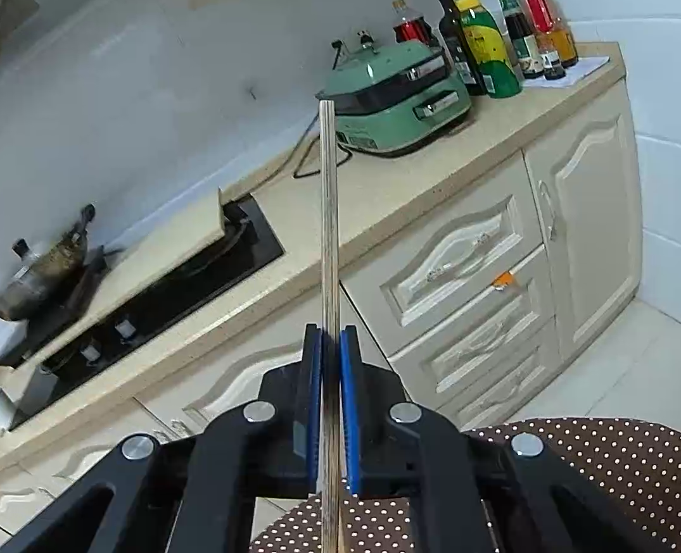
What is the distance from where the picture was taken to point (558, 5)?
666 millimetres

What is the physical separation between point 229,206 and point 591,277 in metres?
0.895

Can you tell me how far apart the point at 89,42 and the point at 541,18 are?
1134mm

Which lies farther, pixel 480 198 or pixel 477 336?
pixel 477 336

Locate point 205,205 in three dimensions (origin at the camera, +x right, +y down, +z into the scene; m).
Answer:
(-0.293, -0.152, 0.804)

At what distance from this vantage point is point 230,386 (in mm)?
616

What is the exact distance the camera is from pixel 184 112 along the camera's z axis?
2.964 ft

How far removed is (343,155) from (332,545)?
87.5cm

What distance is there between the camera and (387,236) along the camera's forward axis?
23.16 inches

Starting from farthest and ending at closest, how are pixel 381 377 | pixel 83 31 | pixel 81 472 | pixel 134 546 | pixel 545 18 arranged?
1. pixel 83 31
2. pixel 545 18
3. pixel 81 472
4. pixel 381 377
5. pixel 134 546

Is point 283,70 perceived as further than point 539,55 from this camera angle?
Yes

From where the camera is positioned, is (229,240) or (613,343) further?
(613,343)

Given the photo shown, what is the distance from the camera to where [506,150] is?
0.600 metres

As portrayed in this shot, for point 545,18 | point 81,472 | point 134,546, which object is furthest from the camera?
point 545,18

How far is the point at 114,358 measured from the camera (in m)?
0.603

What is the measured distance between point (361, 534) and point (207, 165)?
3.111 ft

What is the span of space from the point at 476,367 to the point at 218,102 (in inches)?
35.98

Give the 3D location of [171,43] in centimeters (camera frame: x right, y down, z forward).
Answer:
(-44.0, -59.8, 81.2)

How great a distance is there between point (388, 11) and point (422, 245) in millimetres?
786

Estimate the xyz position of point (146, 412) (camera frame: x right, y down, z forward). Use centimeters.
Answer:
(-32.9, 24.1, 58.5)

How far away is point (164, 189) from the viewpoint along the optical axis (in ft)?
3.189

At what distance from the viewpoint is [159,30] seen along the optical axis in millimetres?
786

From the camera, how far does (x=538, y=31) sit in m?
0.677
